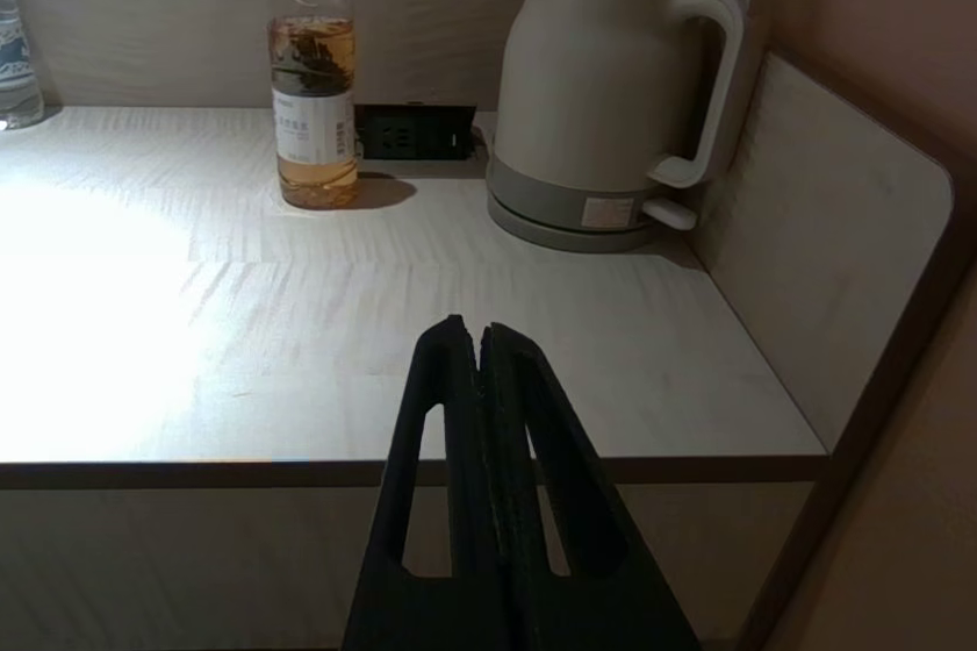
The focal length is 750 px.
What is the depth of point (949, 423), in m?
0.358
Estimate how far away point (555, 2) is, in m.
0.482
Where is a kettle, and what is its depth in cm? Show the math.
Position in the image: (603, 55)
Opposite edges: (501, 75), (739, 131)
Apparent size = √((739 − 501)² + (131 − 75)²) = 244 px
True size ≈ 16.9 cm
Depth = focal length × true size ÷ apparent size = 750 × 16.9 ÷ 244 = 51.9 cm
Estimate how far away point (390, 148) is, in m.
0.684
